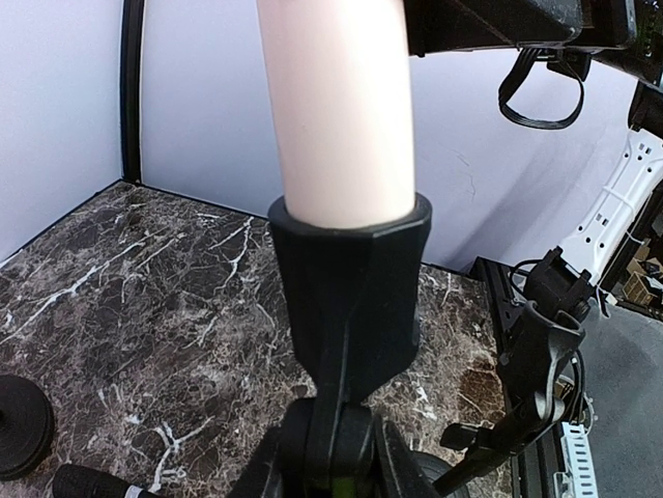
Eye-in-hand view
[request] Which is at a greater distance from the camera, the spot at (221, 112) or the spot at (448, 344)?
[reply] The spot at (221, 112)
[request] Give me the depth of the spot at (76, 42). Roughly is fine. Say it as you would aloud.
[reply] Four hundred eleven millimetres
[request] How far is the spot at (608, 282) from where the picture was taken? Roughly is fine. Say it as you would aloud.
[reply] Five hundred fifty-five millimetres
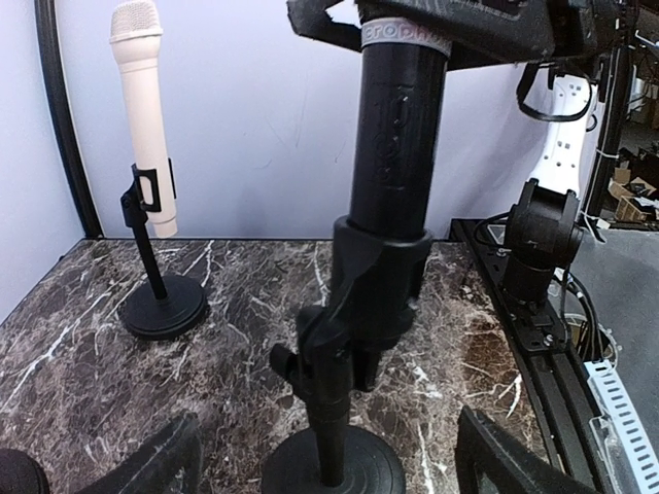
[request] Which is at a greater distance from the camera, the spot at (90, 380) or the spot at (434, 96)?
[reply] The spot at (90, 380)
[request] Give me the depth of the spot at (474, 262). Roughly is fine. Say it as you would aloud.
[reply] Four hundred eighty-five millimetres
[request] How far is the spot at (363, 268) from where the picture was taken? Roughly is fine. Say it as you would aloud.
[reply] One hundred thirty-five millimetres
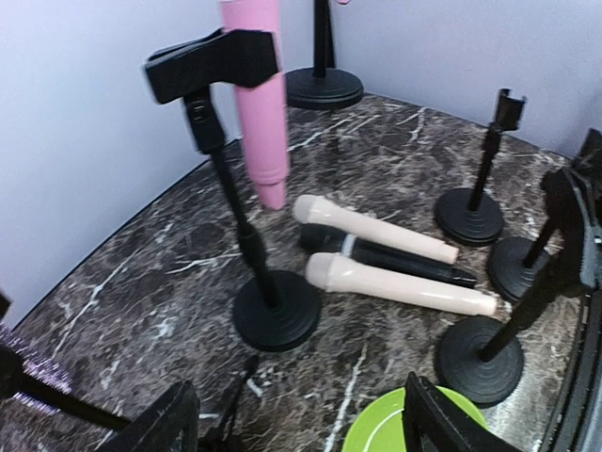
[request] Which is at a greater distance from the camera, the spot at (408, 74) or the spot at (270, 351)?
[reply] The spot at (408, 74)
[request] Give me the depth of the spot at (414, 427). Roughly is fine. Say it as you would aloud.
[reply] Eighty-one millimetres
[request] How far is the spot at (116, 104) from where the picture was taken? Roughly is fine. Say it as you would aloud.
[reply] Four hundred seventy-two millimetres
